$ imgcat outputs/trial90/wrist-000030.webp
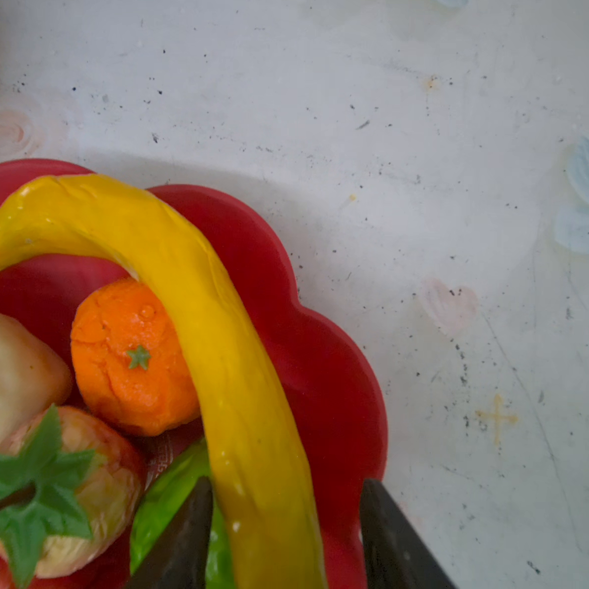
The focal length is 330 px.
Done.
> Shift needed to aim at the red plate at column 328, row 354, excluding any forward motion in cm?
Correction is 2.0 cm to the right and 0.4 cm up.
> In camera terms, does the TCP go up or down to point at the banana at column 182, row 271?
Needs to go up.
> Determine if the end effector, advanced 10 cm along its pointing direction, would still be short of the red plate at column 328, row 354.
nope
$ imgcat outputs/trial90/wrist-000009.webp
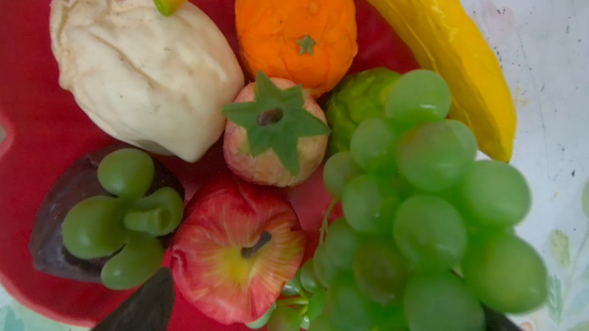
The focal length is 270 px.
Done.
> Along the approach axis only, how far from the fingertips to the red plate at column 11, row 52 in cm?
Around 5.2 cm to go.
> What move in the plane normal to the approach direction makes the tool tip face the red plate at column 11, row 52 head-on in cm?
Slide 11.8 cm to the left and 6.6 cm up.
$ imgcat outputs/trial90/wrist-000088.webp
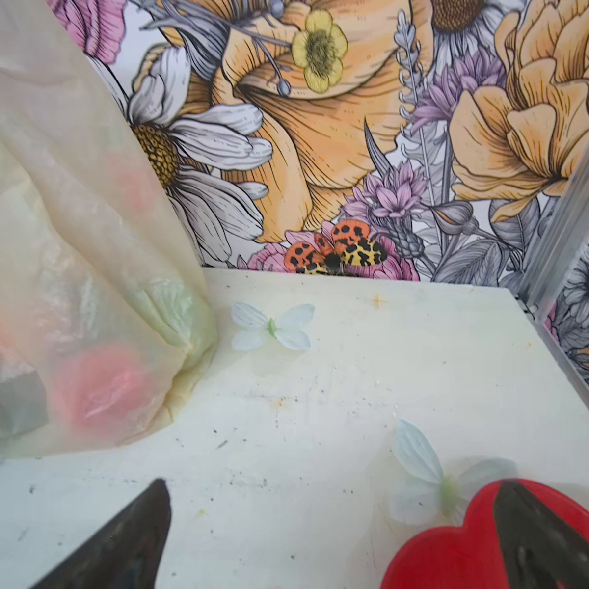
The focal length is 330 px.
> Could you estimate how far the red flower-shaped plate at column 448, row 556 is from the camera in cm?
19.5 cm from the camera.
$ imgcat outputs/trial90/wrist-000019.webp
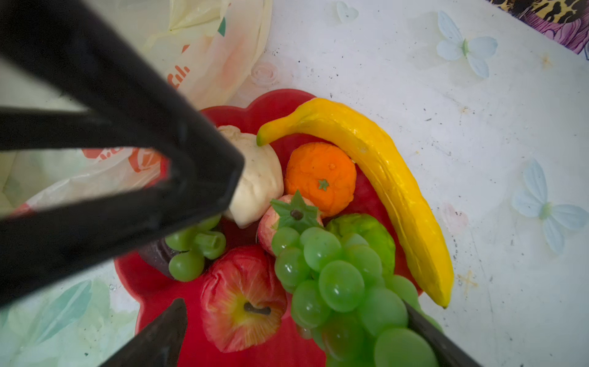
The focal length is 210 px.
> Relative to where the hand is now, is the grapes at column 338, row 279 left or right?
From what I can see, right.
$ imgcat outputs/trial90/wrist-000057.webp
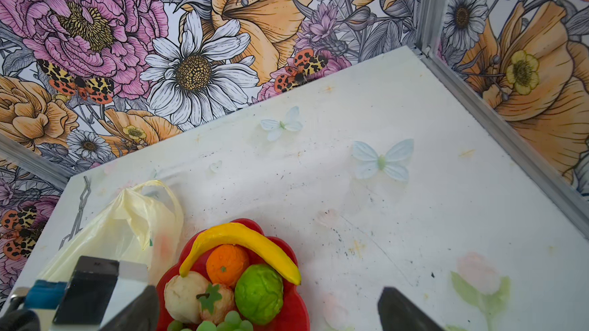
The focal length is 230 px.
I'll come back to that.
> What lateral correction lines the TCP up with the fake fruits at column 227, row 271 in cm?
It comes to 6.0 cm to the left.
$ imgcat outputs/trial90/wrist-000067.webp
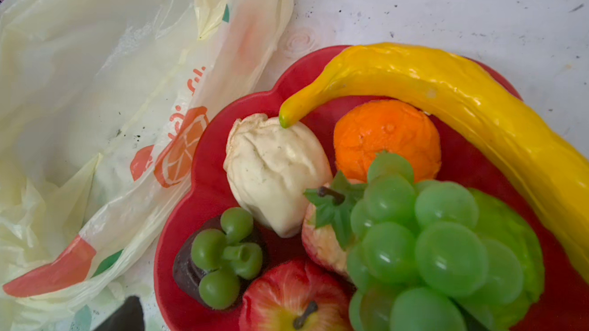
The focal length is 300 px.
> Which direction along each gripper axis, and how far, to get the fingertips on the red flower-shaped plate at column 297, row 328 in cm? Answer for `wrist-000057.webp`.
3.7 cm to the right, 20.6 cm down and 11.0 cm forward to reach the red flower-shaped plate at column 297, row 328.
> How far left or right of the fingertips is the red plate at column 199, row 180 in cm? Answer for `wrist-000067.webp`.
6.1 cm to the left to line up with the red plate at column 199, row 180.
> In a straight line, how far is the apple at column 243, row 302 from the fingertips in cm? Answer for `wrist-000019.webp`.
Something like 5.5 cm.
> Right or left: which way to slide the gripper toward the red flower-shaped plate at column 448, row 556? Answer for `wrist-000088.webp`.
It's right for the red flower-shaped plate at column 448, row 556.
